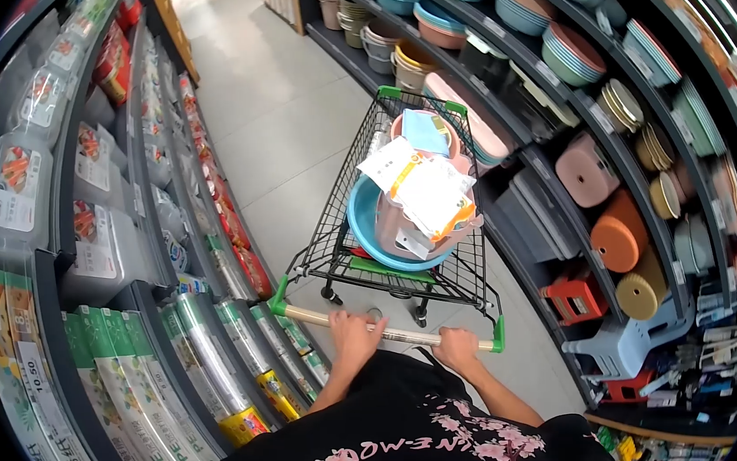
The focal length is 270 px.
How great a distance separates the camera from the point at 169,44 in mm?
1389

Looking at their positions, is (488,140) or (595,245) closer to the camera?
(595,245)

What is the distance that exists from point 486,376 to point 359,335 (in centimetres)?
26.7

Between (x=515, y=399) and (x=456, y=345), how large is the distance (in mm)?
177

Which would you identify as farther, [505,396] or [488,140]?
[488,140]

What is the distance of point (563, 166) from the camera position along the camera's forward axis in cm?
91.6

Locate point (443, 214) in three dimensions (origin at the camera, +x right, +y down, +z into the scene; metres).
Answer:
(0.182, -0.038, 0.648)

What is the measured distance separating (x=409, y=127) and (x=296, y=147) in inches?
46.80

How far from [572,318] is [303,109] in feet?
7.614

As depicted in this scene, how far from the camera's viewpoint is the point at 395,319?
58.08 inches

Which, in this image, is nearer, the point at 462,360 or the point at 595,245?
the point at 462,360

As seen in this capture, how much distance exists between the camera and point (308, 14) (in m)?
1.832

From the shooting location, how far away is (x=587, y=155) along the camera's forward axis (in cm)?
80.2

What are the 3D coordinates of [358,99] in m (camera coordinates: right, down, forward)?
(-0.083, -0.941, 1.813)

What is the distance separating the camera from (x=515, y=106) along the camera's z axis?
985 mm

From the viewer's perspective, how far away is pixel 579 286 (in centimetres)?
108.3

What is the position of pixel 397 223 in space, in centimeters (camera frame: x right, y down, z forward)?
(7.4, -1.7, 70.1)

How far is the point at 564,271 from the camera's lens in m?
1.164

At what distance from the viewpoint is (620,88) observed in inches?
19.74

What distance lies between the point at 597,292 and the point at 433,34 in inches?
58.44

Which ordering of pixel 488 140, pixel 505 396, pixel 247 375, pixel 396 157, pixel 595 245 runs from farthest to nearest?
1. pixel 488 140
2. pixel 595 245
3. pixel 396 157
4. pixel 247 375
5. pixel 505 396

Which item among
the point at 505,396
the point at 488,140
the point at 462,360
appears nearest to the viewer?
the point at 505,396

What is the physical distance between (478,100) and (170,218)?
1.288 metres
